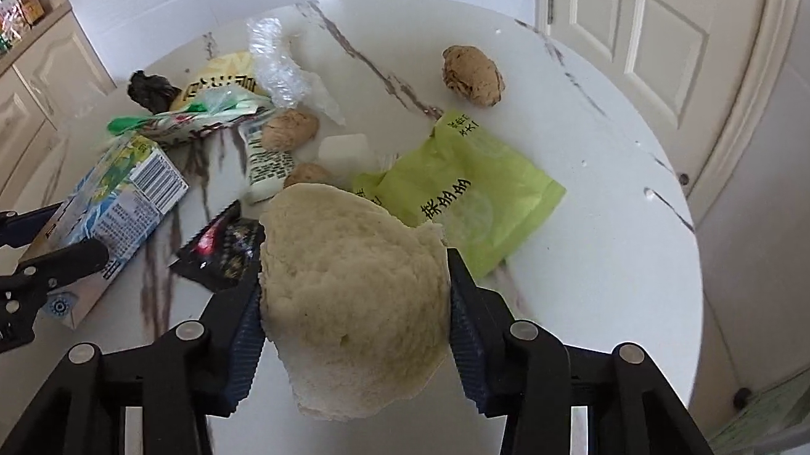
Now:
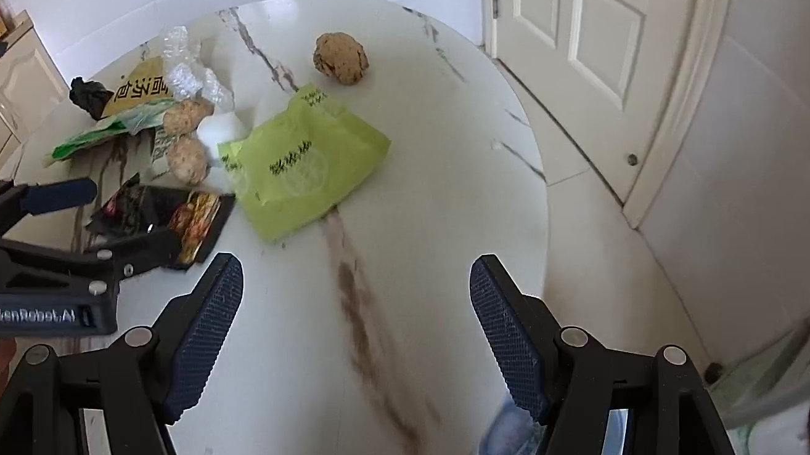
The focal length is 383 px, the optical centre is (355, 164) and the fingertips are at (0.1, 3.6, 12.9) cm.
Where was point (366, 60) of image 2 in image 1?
[502, 82]
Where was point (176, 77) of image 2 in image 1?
[282, 79]
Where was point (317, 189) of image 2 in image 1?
[479, 239]
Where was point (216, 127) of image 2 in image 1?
[346, 151]
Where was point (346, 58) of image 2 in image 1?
[485, 79]
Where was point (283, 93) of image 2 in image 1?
[407, 112]
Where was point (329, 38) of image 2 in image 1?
[462, 52]
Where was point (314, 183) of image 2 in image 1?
[476, 231]
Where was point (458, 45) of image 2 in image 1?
[585, 71]
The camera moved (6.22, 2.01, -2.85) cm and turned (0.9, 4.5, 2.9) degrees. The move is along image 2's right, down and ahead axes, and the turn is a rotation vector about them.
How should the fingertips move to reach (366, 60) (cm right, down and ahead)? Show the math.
In image 1: (502, 82)
Lens distortion: too large to triangulate
Estimated depth ≈ 25.1 cm
Right of the camera ≈ 0.7 cm
Down from the camera ≈ -7.0 cm
Offset = (right, down, depth) - fingertips = (0.7, -7.0, 25.1) - (0.1, 3.6, 12.9) = (0.6, -10.6, 12.2) cm
Would the fingertips close on that exact spot? no
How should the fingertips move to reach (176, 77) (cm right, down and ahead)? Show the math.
In image 1: (282, 79)
Lens distortion: too large to triangulate
Estimated depth ≈ 25.6 cm
Right of the camera ≈ -13.2 cm
Down from the camera ≈ -6.4 cm
Offset = (right, down, depth) - fingertips = (-13.2, -6.4, 25.6) - (0.1, 3.6, 12.9) = (-13.3, -10.0, 12.7) cm
Would the fingertips close on that exact spot? no
